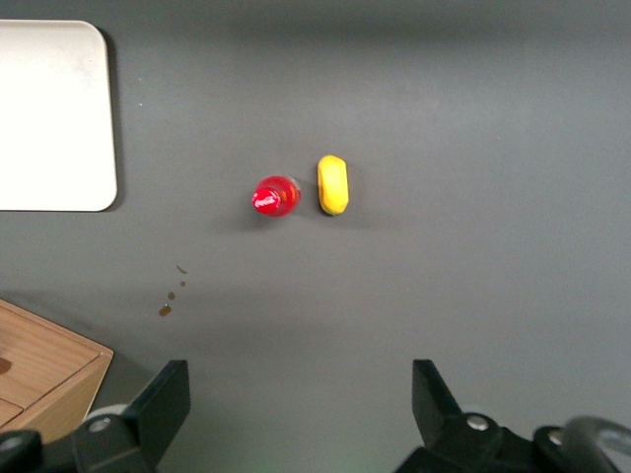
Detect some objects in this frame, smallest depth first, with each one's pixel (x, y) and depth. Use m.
- red bottle: [279, 195]; 0.404 m
- wooden box: [51, 375]; 0.505 m
- yellow block: [331, 169]; 0.521 m
- white tray: [56, 138]; 0.560 m

